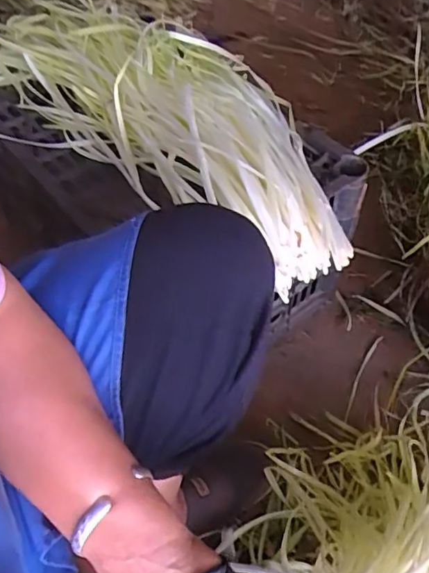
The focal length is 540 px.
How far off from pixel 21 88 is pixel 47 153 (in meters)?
0.127

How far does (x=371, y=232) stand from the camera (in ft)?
3.413

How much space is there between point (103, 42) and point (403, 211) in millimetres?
616

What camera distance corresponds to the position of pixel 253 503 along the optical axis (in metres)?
0.693

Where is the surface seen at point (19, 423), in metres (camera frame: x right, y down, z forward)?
(-0.124, 0.087, 0.347)

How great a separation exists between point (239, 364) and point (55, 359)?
139mm

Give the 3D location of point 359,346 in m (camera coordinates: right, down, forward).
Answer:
(0.236, 0.098, 0.874)

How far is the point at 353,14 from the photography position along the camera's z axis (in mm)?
1445

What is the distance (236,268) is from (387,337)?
53.5 cm

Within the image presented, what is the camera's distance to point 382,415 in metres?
0.771

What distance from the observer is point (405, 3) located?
4.773 ft

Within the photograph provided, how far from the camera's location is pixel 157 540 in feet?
1.119

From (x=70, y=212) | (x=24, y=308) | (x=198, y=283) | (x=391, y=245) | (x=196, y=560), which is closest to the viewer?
(x=196, y=560)

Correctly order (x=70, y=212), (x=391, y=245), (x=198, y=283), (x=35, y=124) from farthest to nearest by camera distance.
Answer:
(x=391, y=245) > (x=35, y=124) > (x=70, y=212) > (x=198, y=283)

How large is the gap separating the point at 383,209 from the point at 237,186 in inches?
22.33

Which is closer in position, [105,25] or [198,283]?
[198,283]

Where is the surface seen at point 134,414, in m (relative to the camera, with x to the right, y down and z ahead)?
(-0.067, 0.107, 0.455)

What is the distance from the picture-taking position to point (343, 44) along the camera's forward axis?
1.376m

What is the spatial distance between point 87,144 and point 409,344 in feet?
1.900

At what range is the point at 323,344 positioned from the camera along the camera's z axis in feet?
2.881

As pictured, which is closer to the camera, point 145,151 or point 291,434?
point 145,151

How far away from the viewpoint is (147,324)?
46.1cm

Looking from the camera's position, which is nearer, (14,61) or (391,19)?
(14,61)
